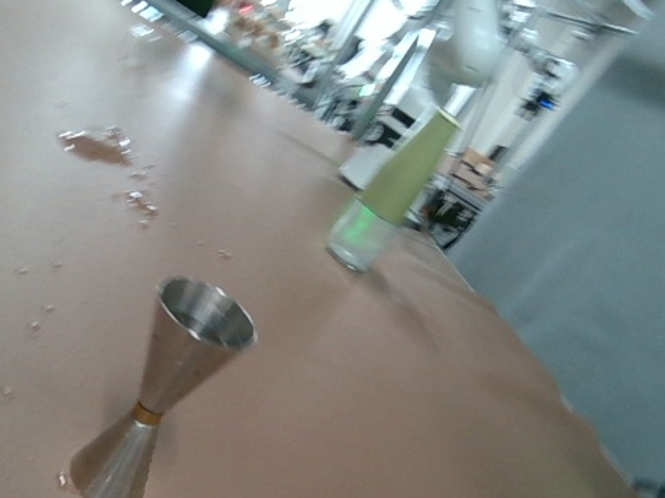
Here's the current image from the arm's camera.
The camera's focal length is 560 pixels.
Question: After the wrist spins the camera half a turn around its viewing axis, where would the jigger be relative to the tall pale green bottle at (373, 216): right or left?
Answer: right

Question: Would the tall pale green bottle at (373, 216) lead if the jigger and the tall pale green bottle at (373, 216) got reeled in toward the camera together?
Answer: no

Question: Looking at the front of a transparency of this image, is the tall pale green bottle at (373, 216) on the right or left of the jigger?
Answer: right

